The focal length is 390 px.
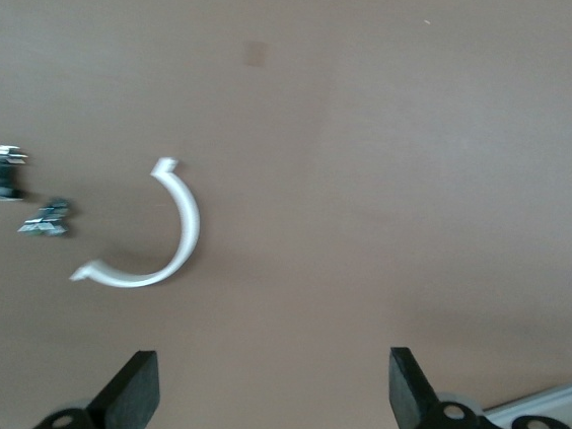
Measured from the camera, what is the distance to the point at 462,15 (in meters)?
0.472

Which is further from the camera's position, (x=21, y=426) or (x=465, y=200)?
(x=21, y=426)

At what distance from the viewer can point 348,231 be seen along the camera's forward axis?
518mm

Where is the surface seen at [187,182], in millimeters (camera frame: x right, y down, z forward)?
(-126, -42, 508)

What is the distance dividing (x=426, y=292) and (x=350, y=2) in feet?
1.271

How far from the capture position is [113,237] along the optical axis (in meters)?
0.521

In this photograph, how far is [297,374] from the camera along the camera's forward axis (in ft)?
1.810

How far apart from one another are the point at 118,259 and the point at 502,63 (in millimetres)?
556

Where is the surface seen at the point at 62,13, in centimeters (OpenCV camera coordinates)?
(-26.8, -24.1, 47.5)

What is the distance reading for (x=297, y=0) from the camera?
47.1 cm

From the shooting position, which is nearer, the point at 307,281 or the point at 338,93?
the point at 338,93

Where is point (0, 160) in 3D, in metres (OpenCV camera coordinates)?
(-0.353, -0.067, 0.494)

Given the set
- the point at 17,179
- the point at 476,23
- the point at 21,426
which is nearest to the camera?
the point at 476,23

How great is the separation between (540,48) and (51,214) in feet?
2.135

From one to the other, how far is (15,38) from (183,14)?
20.3 cm

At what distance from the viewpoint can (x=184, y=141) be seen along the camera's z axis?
500mm

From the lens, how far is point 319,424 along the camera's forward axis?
56.4 centimetres

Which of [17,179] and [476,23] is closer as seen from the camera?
[476,23]

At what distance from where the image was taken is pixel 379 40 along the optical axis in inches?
18.80

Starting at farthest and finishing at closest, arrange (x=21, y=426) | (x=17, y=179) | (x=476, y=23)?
(x=21, y=426) > (x=17, y=179) > (x=476, y=23)

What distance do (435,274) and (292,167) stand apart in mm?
241

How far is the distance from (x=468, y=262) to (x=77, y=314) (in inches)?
20.97

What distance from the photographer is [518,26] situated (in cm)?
47.3
